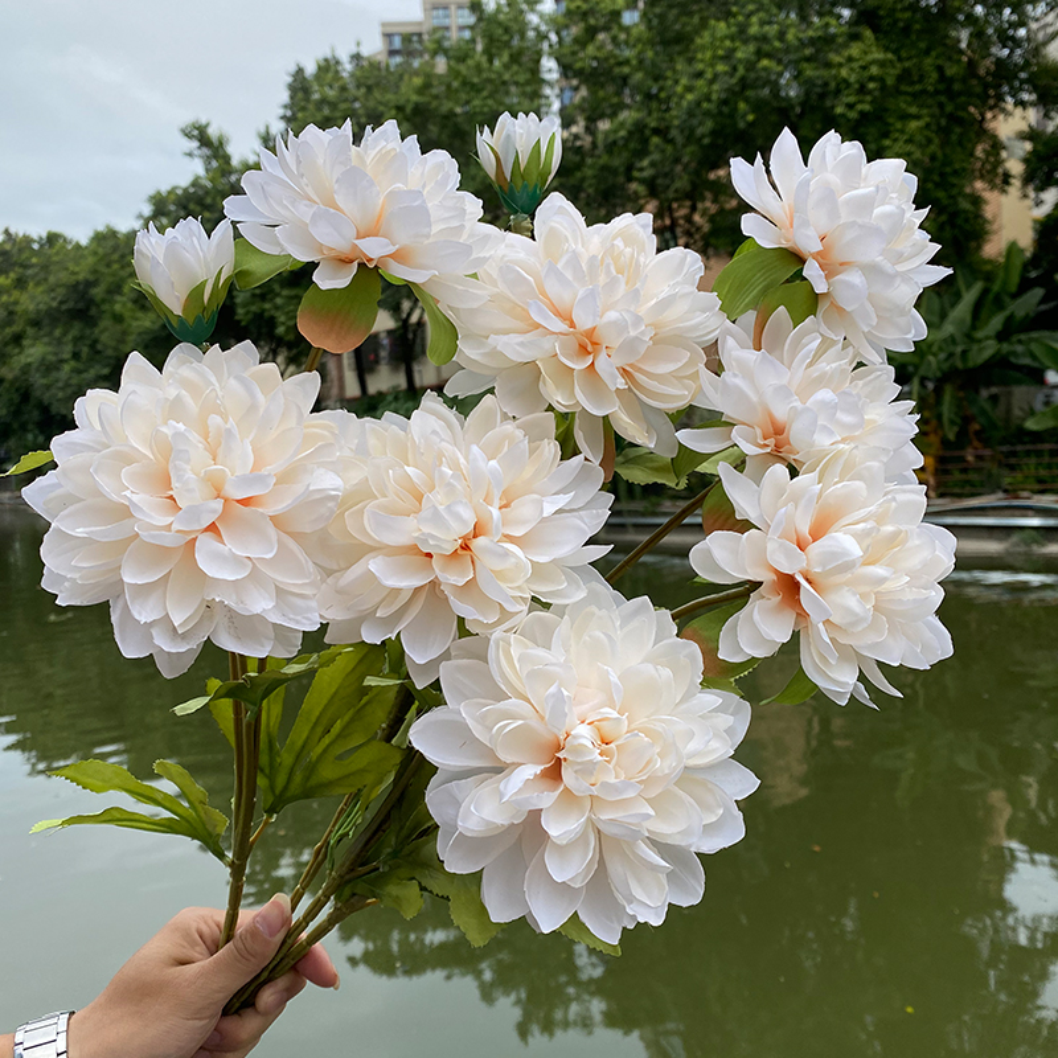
Which one is more in the foreground, the white dahlia flower at (583,766) or the flower bud at (185,274)? Tell me briefly. Looks like the white dahlia flower.
Which one is more in the foreground, the spot at (417,447) or the green stem at (242,800)? Tell me briefly. Looks like the spot at (417,447).
Which one is more in the foreground, the green leaf at (151,795) or the spot at (835,400)? Tell me briefly. Looks like the spot at (835,400).
